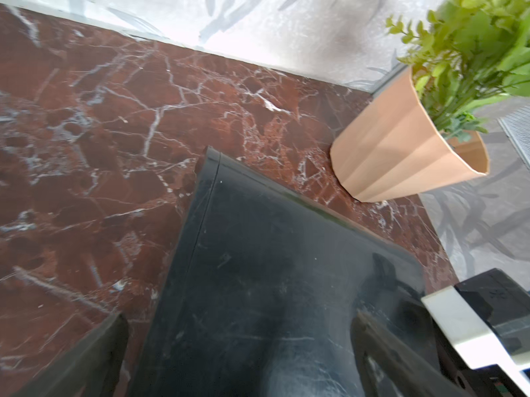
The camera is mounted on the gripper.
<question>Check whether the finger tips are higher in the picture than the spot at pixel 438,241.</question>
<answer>no</answer>
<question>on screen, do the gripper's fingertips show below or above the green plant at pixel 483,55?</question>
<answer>below</answer>
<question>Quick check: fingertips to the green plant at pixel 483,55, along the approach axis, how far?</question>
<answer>about 26.4 cm</answer>
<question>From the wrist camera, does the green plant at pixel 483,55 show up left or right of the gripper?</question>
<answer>right</answer>
